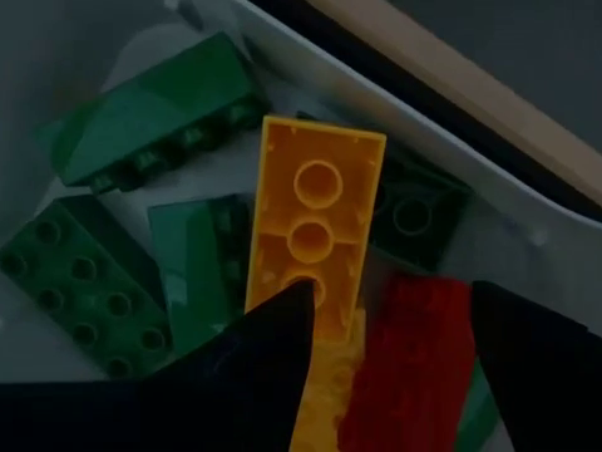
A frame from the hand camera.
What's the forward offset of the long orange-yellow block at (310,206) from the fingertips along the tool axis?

0.01 metres.

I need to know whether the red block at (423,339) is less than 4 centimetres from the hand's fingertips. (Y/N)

Y.

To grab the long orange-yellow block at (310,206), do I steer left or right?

Left.

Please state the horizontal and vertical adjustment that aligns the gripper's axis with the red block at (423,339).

Right 0.01 metres / down 0.02 metres.

